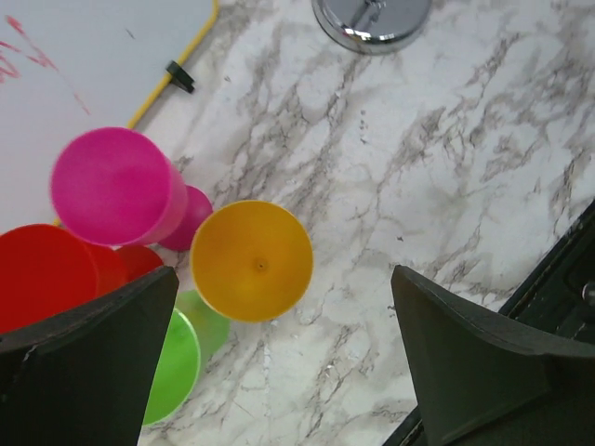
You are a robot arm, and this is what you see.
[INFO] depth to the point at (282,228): 27.8 cm.
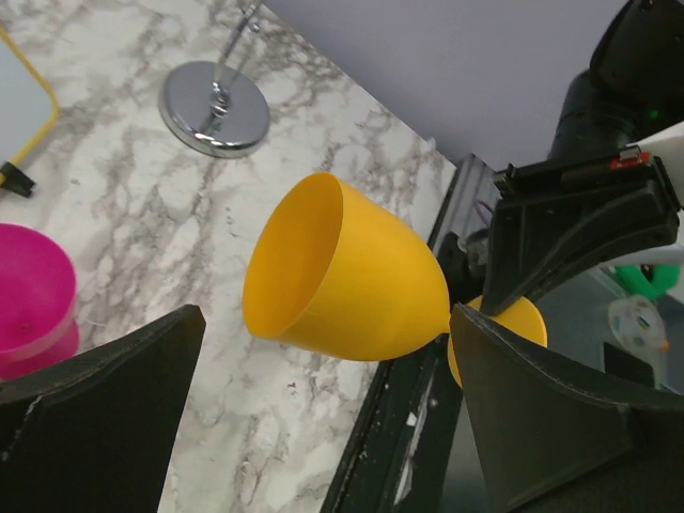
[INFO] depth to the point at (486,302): 28.4 cm.
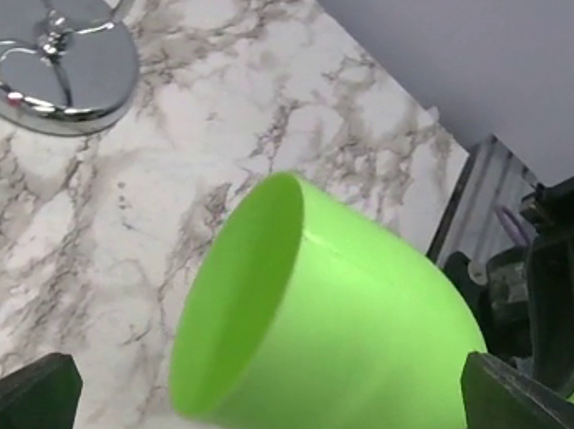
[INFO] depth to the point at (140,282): 49.3 cm.
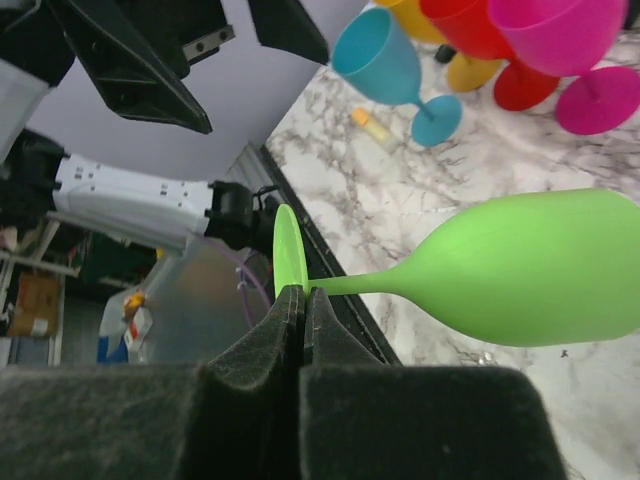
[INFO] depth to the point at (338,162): 63.8 cm.
